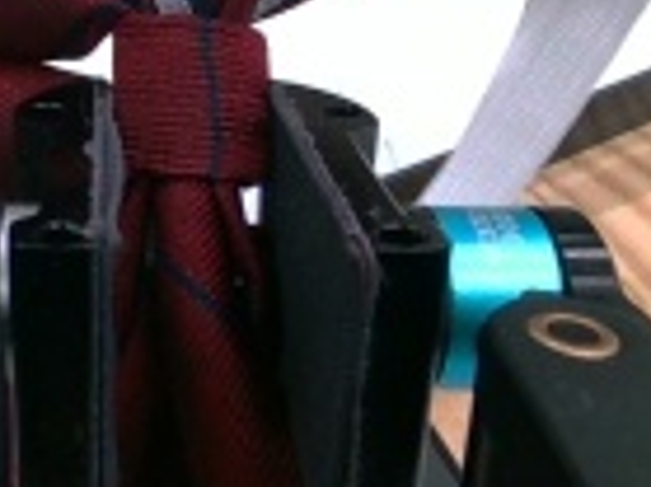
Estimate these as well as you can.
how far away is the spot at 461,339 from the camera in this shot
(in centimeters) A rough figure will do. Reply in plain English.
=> Measured from the camera, the spot at 461,339 is 8 cm away.
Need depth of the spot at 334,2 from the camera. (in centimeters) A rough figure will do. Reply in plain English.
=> From the lens, the spot at 334,2 is about 29 cm away.
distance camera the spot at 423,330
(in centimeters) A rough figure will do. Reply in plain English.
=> The distance from the camera to the spot at 423,330 is 8 cm.
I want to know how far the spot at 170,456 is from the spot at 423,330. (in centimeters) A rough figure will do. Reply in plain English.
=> The straight-line distance between the spot at 170,456 and the spot at 423,330 is 3 cm.
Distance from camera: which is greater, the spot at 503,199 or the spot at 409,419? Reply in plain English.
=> Out of the spot at 503,199 and the spot at 409,419, the one further from the camera is the spot at 503,199.
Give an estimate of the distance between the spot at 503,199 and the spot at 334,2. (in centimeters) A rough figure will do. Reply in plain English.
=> A straight line from the spot at 503,199 to the spot at 334,2 would be 17 cm long.
